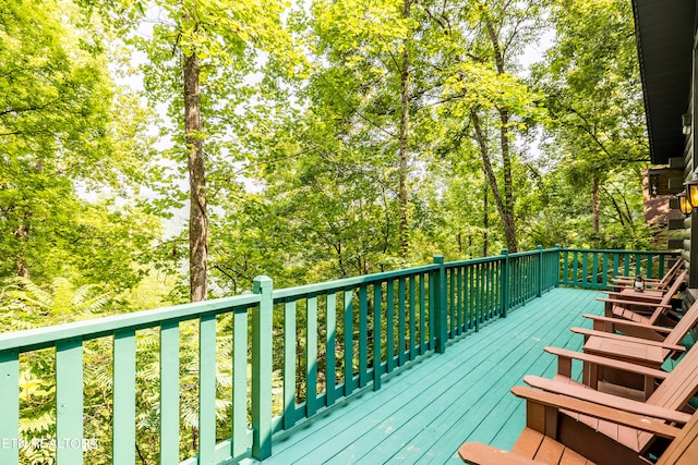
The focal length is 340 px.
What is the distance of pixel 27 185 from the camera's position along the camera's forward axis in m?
7.24

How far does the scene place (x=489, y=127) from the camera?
13.7m

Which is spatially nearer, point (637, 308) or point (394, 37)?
point (637, 308)

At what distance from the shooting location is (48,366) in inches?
139

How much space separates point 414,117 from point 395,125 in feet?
2.38

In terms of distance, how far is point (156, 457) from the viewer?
239 inches

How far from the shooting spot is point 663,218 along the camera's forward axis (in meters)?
12.0

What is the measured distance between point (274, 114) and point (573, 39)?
864 cm

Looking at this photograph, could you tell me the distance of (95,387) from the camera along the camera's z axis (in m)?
4.26

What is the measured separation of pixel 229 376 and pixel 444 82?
8.01 metres

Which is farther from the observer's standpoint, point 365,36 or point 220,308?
point 365,36

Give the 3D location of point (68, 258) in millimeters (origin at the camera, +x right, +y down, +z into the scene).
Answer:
(-6569, 612, 7840)

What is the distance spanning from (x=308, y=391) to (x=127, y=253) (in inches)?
310

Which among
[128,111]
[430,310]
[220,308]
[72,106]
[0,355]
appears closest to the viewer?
[0,355]

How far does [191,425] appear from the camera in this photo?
448 centimetres

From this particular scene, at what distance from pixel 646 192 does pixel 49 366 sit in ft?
60.0

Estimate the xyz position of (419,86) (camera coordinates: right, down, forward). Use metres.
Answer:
(2.06, -4.28, 9.80)

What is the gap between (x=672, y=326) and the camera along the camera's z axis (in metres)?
4.54

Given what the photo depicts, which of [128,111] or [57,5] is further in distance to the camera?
[128,111]

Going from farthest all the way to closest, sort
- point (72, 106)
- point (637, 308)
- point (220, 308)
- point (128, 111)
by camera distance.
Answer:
point (128, 111) → point (72, 106) → point (637, 308) → point (220, 308)

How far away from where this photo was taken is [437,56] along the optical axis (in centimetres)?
1068

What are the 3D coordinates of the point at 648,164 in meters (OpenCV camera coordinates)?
(9.57, -2.16, 10.71)

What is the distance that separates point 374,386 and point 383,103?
8.57m
